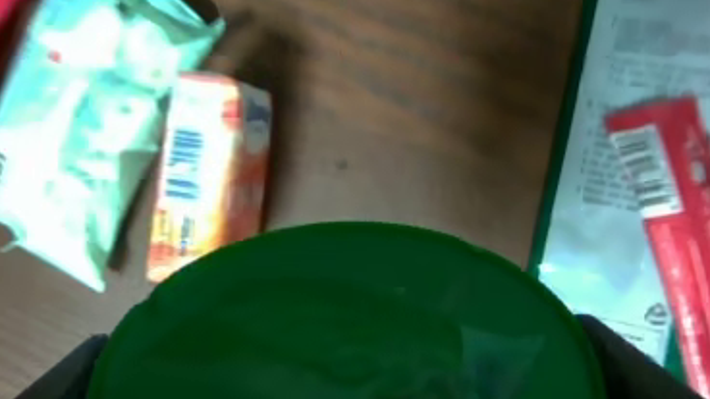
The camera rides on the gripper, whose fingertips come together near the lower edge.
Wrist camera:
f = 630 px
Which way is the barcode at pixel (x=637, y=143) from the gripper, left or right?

Hmm, right.

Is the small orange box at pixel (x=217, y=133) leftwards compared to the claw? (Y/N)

Y

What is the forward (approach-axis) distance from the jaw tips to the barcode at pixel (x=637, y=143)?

The barcode at pixel (x=637, y=143): 13.7 cm.

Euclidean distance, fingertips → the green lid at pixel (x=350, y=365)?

2.1 cm, roughly.

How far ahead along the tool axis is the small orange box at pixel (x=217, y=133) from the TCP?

Approx. 12.4 cm.

